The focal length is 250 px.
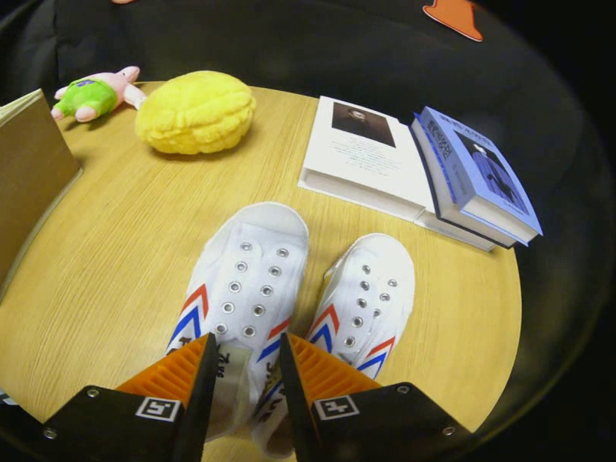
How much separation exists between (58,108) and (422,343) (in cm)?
67.8

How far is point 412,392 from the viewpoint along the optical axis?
72 mm

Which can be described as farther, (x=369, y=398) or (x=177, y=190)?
(x=177, y=190)

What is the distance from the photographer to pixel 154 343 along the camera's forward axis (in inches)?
6.10

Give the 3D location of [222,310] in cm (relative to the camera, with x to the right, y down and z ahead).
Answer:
(-5.7, 6.4, 15.8)

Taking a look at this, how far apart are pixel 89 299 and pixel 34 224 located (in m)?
0.16

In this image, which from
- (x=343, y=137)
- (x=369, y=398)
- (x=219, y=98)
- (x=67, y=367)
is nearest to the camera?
(x=369, y=398)

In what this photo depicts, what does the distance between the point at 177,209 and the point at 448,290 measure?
12.15 inches

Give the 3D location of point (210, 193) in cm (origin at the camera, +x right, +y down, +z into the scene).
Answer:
(-9.9, -4.6, 24.4)

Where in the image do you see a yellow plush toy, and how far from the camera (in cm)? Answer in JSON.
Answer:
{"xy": [195, 113], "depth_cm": 22.0}

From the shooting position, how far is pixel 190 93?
0.22 metres

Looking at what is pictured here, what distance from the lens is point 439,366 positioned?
0.21 m

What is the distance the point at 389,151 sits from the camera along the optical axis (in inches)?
11.68

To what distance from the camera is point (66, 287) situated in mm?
157

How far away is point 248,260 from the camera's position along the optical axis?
185 millimetres

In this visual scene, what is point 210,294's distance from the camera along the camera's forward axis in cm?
16.4

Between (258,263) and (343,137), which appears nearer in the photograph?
(258,263)

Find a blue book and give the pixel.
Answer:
(476,177)

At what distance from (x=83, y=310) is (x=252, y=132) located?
1.044ft

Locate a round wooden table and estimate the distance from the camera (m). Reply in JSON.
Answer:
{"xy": [112, 257], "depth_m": 0.188}

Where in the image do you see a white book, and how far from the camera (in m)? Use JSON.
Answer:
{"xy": [361, 154], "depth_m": 0.281}
